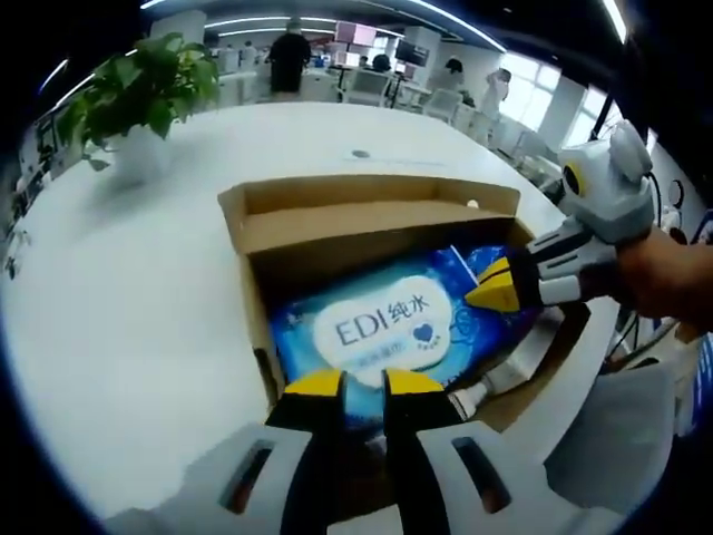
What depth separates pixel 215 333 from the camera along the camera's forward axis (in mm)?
173

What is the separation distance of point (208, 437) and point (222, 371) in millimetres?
60

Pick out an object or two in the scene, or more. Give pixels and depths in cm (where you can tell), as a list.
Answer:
- open brown cardboard shoe box (252, 291): 11.9 cm
- potted plant (144, 84)

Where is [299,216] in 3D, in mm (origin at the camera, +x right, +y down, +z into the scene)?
(-66, -49, 226)

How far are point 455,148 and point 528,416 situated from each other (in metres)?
0.761

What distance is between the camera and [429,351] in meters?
0.159

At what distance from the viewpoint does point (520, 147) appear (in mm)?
3479

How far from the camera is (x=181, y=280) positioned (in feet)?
0.640

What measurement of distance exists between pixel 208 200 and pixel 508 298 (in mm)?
384

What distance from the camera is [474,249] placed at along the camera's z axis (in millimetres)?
234

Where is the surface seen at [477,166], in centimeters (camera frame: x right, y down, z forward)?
(33.9, -29.8, 60.7)

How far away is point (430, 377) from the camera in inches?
5.98

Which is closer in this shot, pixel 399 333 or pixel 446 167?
pixel 399 333

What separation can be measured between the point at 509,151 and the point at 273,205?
5147 mm

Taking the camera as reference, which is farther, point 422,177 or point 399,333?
point 422,177

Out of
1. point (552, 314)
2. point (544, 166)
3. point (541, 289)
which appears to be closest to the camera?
point (541, 289)

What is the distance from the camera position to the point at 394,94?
2645mm

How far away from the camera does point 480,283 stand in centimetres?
18.6
